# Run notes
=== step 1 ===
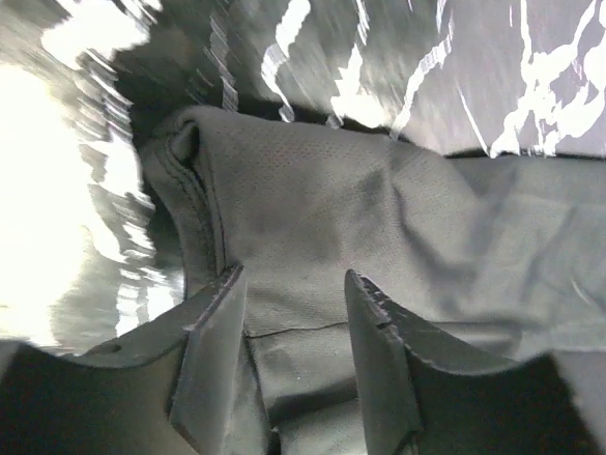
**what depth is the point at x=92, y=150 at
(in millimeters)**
117

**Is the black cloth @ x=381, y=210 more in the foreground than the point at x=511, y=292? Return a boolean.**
true

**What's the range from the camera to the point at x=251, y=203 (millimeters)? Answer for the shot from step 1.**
135

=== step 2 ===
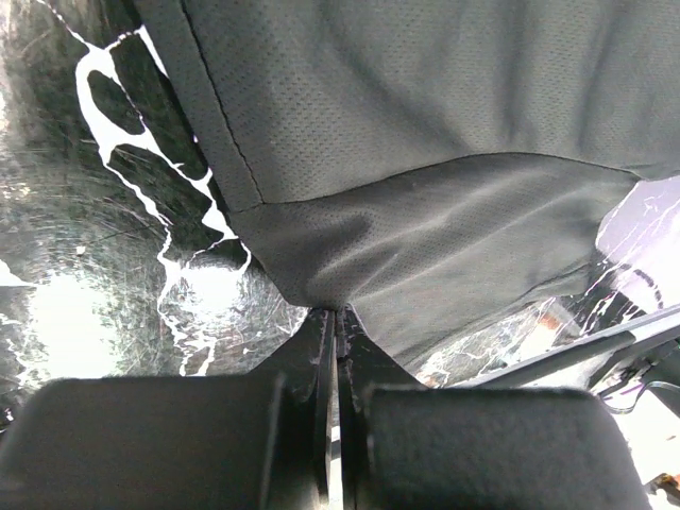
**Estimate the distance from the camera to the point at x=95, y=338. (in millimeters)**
121

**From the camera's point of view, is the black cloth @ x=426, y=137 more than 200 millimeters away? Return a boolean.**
false

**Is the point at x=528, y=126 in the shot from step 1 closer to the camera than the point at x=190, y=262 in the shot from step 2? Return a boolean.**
false

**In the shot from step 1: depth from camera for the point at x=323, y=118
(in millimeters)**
139

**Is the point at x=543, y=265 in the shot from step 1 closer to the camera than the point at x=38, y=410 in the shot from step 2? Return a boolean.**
false

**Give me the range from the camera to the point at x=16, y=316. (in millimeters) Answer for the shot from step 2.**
105

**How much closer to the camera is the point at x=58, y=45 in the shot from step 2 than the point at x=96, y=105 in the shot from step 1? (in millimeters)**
37

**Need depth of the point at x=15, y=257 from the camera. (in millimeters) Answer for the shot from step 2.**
96

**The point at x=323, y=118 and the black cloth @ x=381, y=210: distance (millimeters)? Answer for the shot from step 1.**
43

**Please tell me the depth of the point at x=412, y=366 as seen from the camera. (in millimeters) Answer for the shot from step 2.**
225

